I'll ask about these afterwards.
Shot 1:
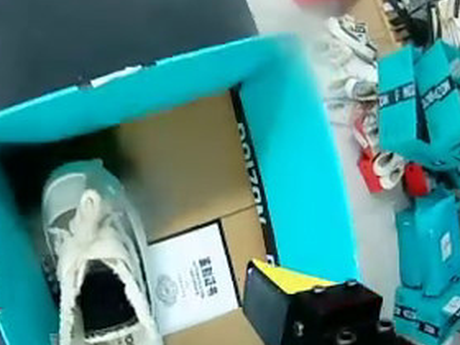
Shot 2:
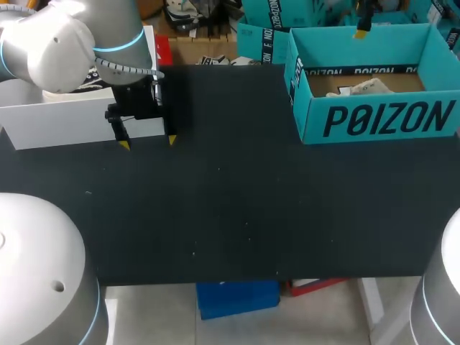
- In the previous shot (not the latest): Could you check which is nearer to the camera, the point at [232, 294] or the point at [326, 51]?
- The point at [232, 294]
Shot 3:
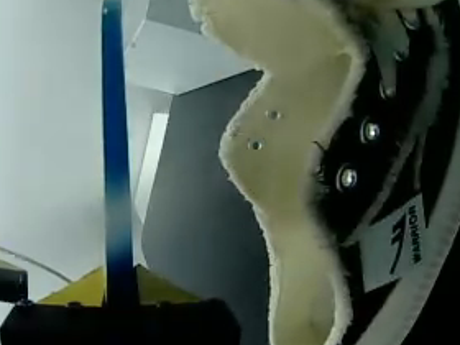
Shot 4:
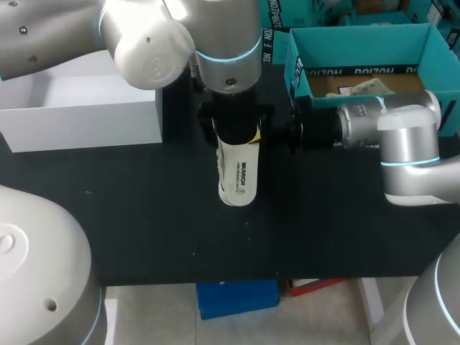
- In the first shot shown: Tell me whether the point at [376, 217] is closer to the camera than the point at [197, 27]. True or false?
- False
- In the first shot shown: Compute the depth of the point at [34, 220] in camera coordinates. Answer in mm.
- 322 mm
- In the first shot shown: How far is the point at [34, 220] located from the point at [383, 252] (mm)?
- 1475 mm
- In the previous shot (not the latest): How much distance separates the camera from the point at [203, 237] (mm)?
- 446 mm
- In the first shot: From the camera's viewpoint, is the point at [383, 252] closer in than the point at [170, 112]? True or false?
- False
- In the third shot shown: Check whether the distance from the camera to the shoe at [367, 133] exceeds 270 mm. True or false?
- False
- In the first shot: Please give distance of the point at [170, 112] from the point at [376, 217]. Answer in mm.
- 1298 mm
